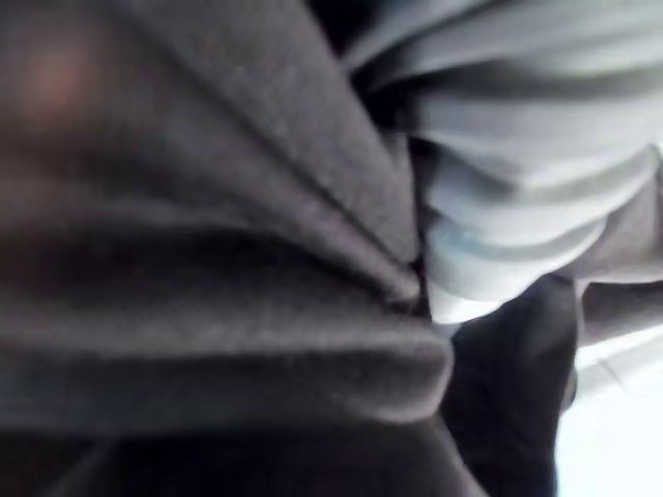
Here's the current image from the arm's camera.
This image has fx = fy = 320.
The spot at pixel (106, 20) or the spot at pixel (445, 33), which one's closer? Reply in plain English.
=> Of the spot at pixel (445, 33) and the spot at pixel (106, 20), the lower depth value goes to the spot at pixel (106, 20).
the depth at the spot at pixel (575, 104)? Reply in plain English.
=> The camera is separated from the spot at pixel (575, 104) by 6.0 cm.
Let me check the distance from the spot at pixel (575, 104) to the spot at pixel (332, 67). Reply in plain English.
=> The direct distance between the spot at pixel (575, 104) and the spot at pixel (332, 67) works out to 4.5 cm.
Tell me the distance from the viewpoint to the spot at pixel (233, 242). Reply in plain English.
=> The spot at pixel (233, 242) sits 7.3 cm from the camera.
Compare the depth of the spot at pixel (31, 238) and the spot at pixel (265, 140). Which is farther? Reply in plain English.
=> Ranking the spot at pixel (31, 238) and the spot at pixel (265, 140) by depth, the farther comes out as the spot at pixel (265, 140).
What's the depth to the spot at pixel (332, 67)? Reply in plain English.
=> The distance between the lens and the spot at pixel (332, 67) is 5.3 cm.
